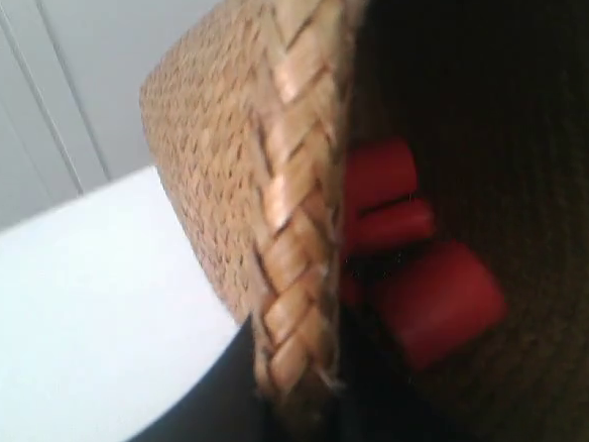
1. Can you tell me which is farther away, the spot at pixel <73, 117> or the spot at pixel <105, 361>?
the spot at pixel <73, 117>
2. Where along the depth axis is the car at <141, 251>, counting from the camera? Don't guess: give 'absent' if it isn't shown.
absent
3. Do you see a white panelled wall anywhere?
yes
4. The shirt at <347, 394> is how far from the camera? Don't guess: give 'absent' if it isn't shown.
absent
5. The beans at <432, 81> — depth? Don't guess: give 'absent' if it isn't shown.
absent
